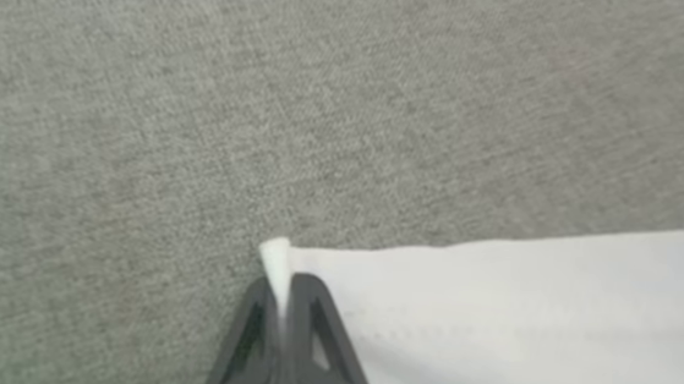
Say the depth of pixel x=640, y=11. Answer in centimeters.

15 cm.

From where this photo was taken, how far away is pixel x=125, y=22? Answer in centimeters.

12 cm.

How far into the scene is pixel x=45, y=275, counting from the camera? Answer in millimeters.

87 mm.

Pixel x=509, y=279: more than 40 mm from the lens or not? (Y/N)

Y.

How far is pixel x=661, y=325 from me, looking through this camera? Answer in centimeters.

11 cm.

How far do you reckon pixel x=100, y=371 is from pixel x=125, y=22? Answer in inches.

3 in.

